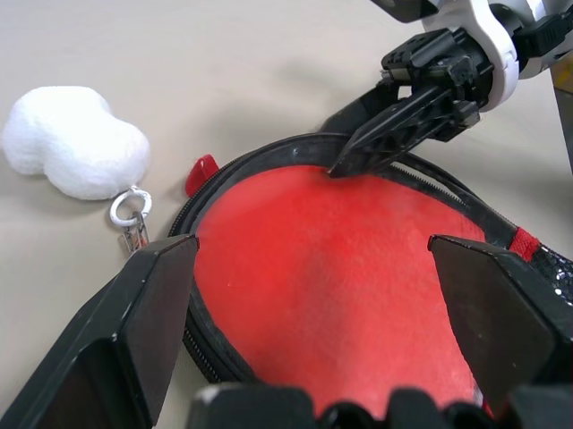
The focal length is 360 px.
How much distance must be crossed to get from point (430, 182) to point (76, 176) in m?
0.192

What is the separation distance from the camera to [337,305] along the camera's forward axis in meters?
0.161

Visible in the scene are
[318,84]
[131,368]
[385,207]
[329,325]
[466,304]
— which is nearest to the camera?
[131,368]

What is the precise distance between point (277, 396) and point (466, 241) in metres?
0.067

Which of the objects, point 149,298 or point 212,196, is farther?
point 212,196

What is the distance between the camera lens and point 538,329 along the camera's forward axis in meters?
0.061

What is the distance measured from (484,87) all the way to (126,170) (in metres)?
0.190

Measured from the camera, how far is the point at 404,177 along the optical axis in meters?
0.216

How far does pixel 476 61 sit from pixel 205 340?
18.2 centimetres

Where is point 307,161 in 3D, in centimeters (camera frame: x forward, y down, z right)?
(20.7, -3.2, 1.2)

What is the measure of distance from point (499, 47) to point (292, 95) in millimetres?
152

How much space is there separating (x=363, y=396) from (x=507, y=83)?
0.547 feet

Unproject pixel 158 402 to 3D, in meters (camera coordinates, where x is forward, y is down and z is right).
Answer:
(0.071, 0.037, -0.026)

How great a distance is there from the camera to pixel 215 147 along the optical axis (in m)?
0.228

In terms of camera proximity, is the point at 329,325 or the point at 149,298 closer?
the point at 149,298

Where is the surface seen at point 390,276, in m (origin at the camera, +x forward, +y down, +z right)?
(0.176, 0.030, 0.052)

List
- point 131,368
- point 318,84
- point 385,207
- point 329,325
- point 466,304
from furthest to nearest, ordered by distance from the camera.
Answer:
point 318,84, point 385,207, point 329,325, point 466,304, point 131,368

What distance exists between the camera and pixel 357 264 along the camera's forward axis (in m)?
0.178

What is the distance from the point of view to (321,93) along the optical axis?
29.7 centimetres

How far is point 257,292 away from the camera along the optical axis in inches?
6.24

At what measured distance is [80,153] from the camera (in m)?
0.167

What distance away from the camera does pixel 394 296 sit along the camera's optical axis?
16.8 centimetres
